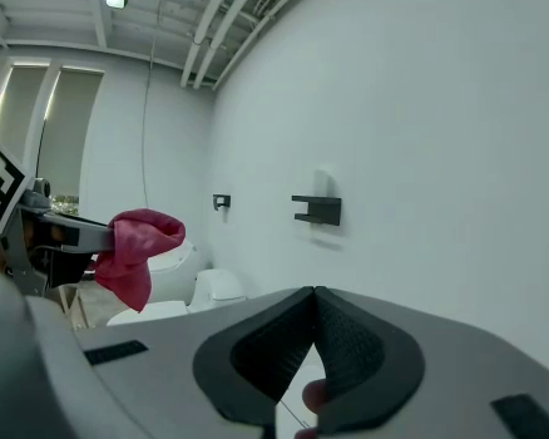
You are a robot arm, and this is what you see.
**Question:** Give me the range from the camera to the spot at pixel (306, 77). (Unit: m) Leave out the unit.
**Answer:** 0.735

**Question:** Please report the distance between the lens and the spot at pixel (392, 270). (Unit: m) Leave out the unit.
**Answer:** 0.445

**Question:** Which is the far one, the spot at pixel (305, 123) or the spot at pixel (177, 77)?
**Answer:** spot at pixel (177, 77)

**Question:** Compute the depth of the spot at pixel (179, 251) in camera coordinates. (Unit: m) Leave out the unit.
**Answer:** 1.897

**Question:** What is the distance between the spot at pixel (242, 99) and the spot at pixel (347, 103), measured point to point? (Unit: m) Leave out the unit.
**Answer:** 1.168

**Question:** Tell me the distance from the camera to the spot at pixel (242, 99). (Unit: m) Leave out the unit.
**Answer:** 1.413

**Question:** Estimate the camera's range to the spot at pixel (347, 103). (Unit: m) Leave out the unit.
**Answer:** 0.547

